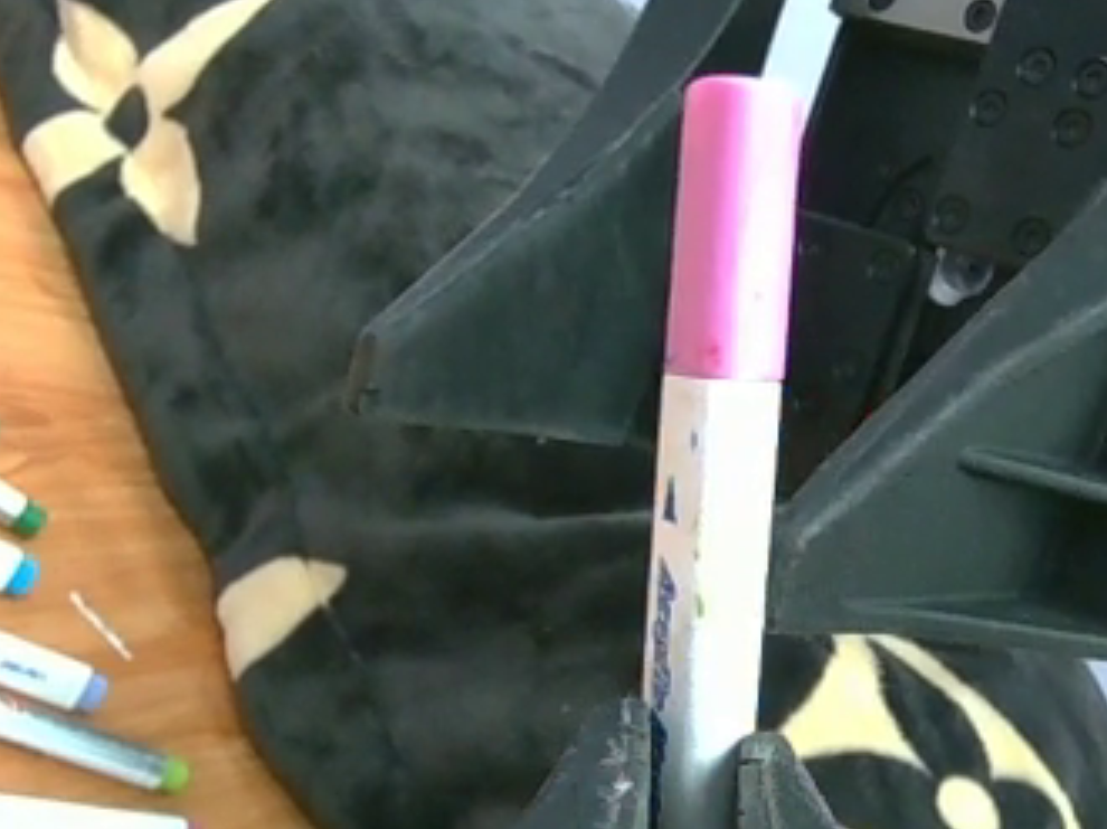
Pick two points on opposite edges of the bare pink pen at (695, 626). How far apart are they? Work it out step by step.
Actual size ≈ 1.3 cm
Edges: (647, 623), (764, 631)
Apparent size = √((764 - 647)² + (631 - 623)²) = 117 px
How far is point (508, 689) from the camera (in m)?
0.37
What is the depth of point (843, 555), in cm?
15.2
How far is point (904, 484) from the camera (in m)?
0.15
